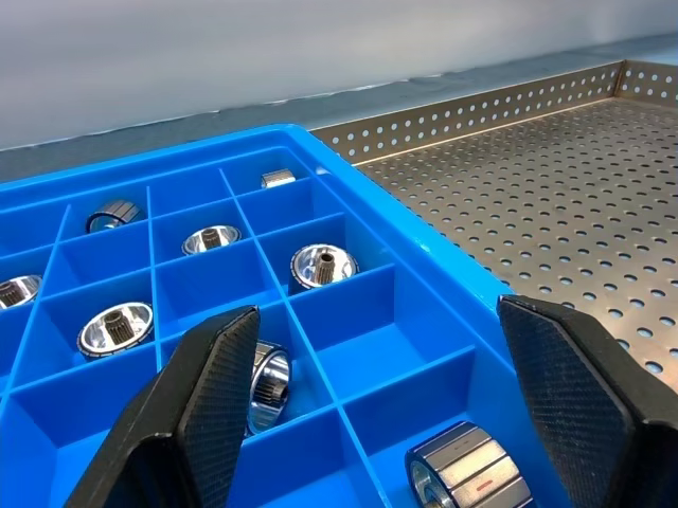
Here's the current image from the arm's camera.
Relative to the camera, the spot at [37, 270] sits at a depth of 21.7 cm.
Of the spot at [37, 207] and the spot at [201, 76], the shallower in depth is the spot at [37, 207].
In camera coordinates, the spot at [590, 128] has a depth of 42.5 cm.
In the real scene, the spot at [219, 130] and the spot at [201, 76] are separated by 9.5 cm, point to point.
